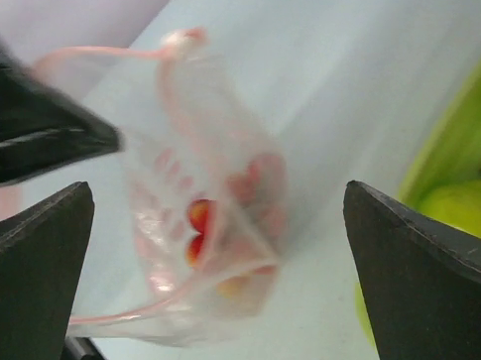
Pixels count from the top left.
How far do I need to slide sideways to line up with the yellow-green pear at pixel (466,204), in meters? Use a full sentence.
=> The left-right offset of the yellow-green pear at pixel (466,204) with respect to the end effector is 0.216 meters right.
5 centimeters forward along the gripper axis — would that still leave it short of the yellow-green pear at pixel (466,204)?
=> Yes.
